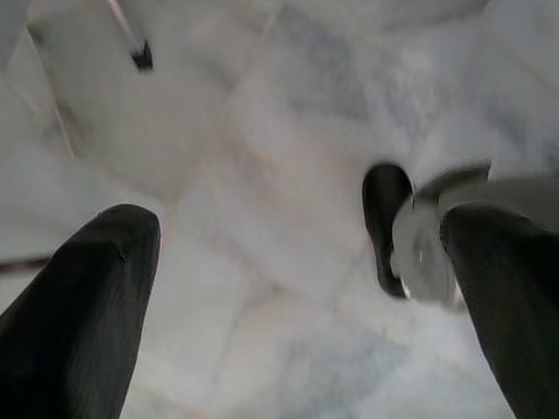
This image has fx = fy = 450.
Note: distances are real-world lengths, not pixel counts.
Question: Tell me the distance between the point at column 213, row 260 and the point at column 271, row 88.
Answer: ~258 millimeters.

Question: what's the real distance the point at column 479, row 268 to the point at column 263, row 316
Answer: ~595 millimeters.

Question: More than 400 millimeters between the camera and the point at column 271, row 88?
Answer: Yes.

Question: Taking the point at column 479, row 268 as the closer one, how much farther is the point at column 394, row 16?
Answer: ~500 millimeters.

Question: Depth reading at the point at column 424, row 404?
Answer: ~664 millimeters.

